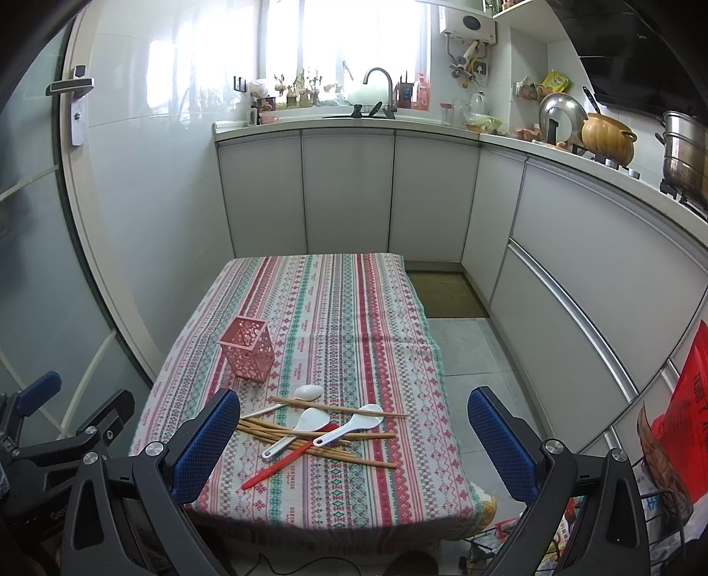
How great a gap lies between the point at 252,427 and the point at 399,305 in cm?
45.5

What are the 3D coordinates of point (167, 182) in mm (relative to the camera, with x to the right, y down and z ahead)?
(-633, -431, 678)

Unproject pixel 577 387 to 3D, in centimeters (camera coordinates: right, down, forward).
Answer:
(59.3, 20.4, 53.1)

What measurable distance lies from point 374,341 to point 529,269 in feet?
2.014

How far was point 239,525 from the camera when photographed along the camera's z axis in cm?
29.9

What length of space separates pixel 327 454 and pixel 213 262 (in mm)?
1027

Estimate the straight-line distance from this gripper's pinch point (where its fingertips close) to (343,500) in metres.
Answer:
0.317

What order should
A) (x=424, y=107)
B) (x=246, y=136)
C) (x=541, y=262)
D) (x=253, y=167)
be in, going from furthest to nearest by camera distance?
(x=424, y=107) → (x=253, y=167) → (x=246, y=136) → (x=541, y=262)

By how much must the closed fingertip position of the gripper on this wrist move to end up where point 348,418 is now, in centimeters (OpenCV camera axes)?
(-1.4, 14.9, 31.9)

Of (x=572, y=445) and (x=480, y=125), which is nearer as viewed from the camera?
(x=572, y=445)

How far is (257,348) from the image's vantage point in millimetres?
455

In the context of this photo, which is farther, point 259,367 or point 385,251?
point 385,251

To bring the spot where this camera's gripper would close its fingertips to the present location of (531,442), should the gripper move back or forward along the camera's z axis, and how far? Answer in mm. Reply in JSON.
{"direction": "back", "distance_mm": 59}

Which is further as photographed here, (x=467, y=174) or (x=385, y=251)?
(x=385, y=251)

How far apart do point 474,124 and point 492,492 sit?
1623 mm

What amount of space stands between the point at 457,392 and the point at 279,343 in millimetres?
613

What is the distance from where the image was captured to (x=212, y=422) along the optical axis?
0.290 feet

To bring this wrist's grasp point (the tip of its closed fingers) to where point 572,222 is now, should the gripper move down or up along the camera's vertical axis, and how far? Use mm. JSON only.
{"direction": "up", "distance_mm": 279}

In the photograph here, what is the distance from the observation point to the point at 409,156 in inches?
41.32

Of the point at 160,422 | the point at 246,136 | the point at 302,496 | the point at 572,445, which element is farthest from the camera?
the point at 246,136

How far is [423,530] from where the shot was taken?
31.5cm

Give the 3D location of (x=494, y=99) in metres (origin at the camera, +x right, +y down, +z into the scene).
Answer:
(0.833, -1.266, 1.103)

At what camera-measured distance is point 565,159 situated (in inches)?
19.36

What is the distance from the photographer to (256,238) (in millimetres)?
1282

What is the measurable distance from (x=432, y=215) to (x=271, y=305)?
0.917 m

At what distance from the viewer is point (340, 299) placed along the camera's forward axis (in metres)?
0.717

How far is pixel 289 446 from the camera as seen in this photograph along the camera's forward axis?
39.6 cm
